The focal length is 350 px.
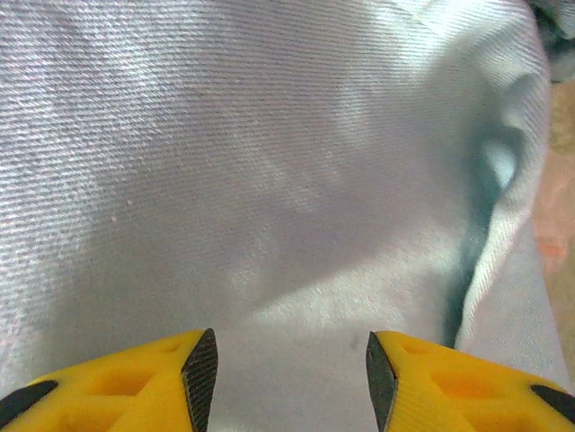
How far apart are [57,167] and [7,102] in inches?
0.63

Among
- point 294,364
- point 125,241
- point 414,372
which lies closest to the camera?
point 414,372

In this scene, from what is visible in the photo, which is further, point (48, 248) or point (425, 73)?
point (425, 73)

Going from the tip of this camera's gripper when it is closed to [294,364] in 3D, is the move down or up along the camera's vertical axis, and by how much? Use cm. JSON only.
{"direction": "down", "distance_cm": 2.6}

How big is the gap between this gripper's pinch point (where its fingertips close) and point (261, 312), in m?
0.027

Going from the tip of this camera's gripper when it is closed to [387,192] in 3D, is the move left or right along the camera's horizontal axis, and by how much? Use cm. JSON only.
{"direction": "right", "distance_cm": 4.0}

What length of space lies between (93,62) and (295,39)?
0.195 feet

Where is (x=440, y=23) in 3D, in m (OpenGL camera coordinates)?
(0.062, 0.077, -0.141)

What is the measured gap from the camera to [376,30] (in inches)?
5.09

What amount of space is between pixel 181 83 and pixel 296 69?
38 millimetres

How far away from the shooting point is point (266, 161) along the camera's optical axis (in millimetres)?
112

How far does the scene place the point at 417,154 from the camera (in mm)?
153

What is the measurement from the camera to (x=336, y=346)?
143 millimetres

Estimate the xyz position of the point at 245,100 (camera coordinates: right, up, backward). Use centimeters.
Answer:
(-1.2, 3.4, -10.5)

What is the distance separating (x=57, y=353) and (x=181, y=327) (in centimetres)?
3.1

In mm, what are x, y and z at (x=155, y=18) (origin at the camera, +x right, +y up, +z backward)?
(-33, 50, -88)

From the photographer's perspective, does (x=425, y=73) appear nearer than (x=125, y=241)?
No

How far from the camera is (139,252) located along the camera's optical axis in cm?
9.5

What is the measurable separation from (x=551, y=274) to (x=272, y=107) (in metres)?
0.261

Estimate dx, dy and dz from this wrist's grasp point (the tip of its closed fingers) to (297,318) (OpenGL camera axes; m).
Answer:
(0.003, -0.008, -0.034)

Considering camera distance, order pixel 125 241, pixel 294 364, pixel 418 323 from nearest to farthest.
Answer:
1. pixel 125 241
2. pixel 294 364
3. pixel 418 323

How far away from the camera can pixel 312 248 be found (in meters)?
0.128

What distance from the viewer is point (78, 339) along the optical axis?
0.090 meters

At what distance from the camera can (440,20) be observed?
140 millimetres

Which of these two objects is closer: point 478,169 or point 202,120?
point 202,120

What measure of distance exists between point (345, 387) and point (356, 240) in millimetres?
64

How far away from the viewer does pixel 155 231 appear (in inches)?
3.81
